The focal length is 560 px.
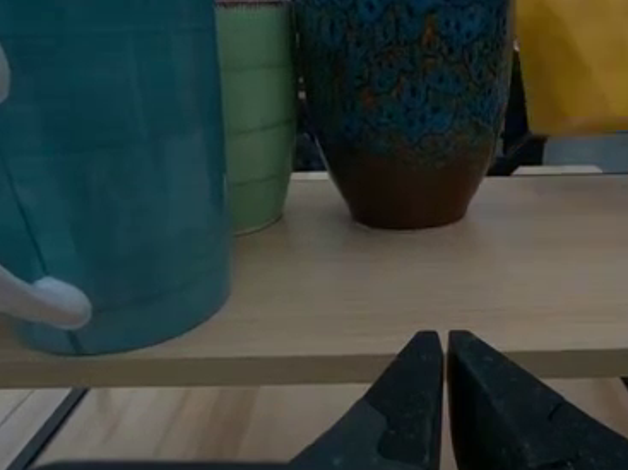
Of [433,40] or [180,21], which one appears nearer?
[180,21]

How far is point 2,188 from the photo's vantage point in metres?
0.167

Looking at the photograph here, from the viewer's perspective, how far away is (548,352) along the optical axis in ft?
0.558

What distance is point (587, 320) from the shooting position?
0.184m

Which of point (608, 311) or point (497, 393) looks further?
point (608, 311)

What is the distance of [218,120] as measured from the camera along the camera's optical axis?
20.1 centimetres

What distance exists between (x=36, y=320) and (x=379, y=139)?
147 mm

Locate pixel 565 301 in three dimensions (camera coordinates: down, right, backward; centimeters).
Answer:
(2.5, 9.5, -19.6)

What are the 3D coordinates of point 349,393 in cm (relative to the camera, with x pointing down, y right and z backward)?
(11.0, 2.5, -38.0)

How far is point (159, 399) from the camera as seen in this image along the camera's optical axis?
396 mm

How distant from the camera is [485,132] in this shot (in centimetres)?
25.0

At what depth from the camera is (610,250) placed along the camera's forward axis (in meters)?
0.234

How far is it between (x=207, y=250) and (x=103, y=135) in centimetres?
5.4

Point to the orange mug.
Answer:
(594, 38)

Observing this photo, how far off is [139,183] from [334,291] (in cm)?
8.3

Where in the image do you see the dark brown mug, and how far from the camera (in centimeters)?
(406, 91), 23.1 centimeters

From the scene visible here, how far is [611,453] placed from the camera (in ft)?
0.179

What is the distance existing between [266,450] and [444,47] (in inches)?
9.84
